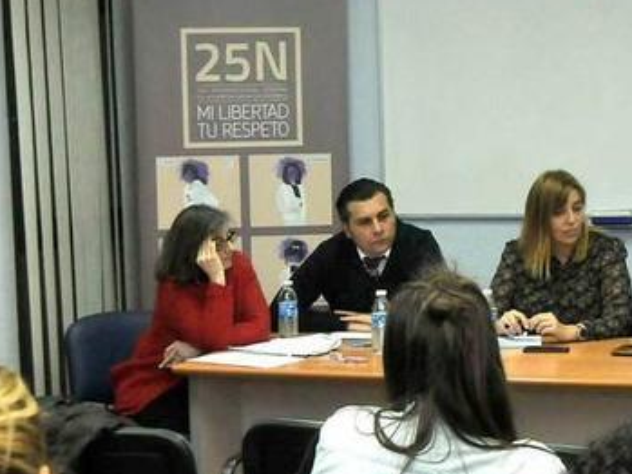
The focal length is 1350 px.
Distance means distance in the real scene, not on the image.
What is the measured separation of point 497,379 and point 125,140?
4.38 metres

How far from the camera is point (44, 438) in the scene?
1407 millimetres

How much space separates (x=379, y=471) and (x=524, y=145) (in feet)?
13.4

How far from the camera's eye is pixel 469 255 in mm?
6366

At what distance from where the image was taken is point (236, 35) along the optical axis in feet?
20.5

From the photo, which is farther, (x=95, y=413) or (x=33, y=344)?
(x=33, y=344)

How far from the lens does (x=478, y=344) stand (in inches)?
91.8

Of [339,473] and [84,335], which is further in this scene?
[84,335]

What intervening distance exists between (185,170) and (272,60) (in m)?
0.65

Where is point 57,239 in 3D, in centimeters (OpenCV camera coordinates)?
(-112, 1, 590)

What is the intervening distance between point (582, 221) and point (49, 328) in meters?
2.38

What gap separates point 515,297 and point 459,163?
150 cm

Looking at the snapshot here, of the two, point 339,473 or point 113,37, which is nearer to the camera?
point 339,473

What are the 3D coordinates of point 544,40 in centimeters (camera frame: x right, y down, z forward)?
(103, -88, 613)

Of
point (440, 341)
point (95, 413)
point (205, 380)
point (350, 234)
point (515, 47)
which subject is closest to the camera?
point (440, 341)

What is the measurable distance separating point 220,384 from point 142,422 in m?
0.29

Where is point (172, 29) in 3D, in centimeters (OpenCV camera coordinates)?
(-65, -94, 624)

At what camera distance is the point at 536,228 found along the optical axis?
15.9ft

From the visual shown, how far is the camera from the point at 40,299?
18.9ft

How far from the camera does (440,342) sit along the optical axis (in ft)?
7.59

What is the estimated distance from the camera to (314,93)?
6.30 m

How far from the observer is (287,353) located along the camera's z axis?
14.5ft

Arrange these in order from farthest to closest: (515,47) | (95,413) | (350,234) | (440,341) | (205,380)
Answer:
(515,47)
(350,234)
(205,380)
(95,413)
(440,341)
